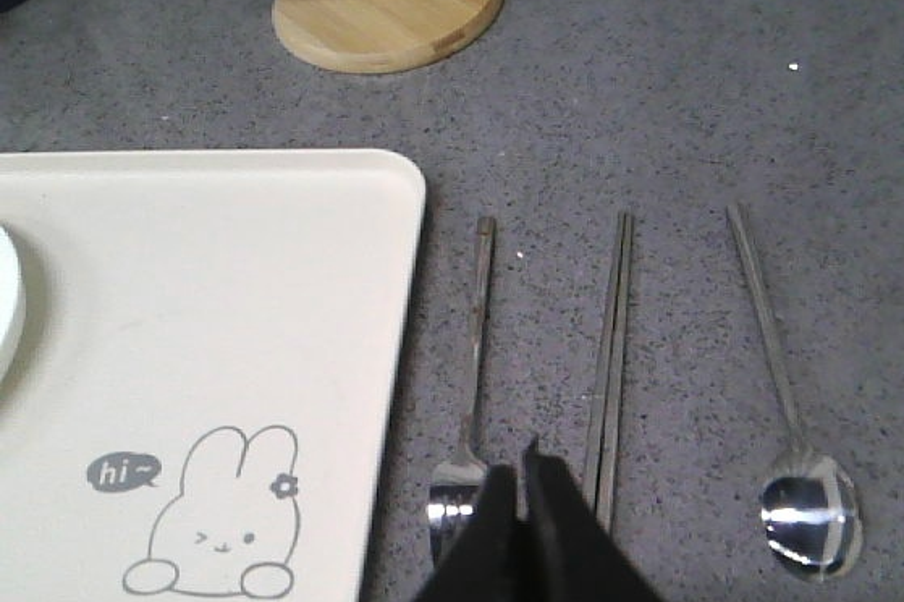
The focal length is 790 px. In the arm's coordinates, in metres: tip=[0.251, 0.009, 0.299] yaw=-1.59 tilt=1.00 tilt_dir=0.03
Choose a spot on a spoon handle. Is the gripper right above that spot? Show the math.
Spoon handle: at (738, 212)
Where the gripper would land: below the picture
Gap right in the picture ≈ 0.091 m
Gap up in the picture ≈ 0.226 m
Picture right, in the arm's axes = (cos(yaw), sin(yaw)) = (cos(-1.59), sin(-1.59)) = (-0.019, -1.000)
Picture up, in the arm's axes = (-sin(yaw), cos(yaw)) = (1.000, -0.019)
Move = gap right × picture right + gap up × picture up = 0.091 × (-0.019, -1.000) + 0.226 × (1.000, -0.019) = (0.224, -0.095) m
Target = tip + move = (0.251, 0.009) + (0.224, -0.095) = (0.475, -0.086) m
Distance to move = √(0.224² + (-0.095)²) = 0.243 m
Lined up (within 0.02 m)? 0.243 ≥ 0.02, so no
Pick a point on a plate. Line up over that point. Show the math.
Plate: at (196, 395)
Where the gripper would land: below the picture
Gap right in the picture ≈ -0.162 m
Gap up in the picture ≈ 0.138 m
Picture right, in the arm's axes = (cos(yaw), sin(yaw)) = (cos(-1.59), sin(-1.59)) = (-0.019, -1.000)
Picture up, in the arm's axes = (-sin(yaw), cos(yaw)) = (1.000, -0.019)
Move = gap right × picture right + gap up × picture up = -0.162 × (-0.019, -1.000) + 0.138 × (1.000, -0.019) = (0.141, 0.159) m
Target = tip + move = (0.251, 0.009) + (0.141, 0.159) = (0.392, 0.168) m
Distance to move = √(0.141² + 0.159²) = 0.213 m
Lined up before moving (within 0.02 m)? 0.213 ≥ 0.02, so no
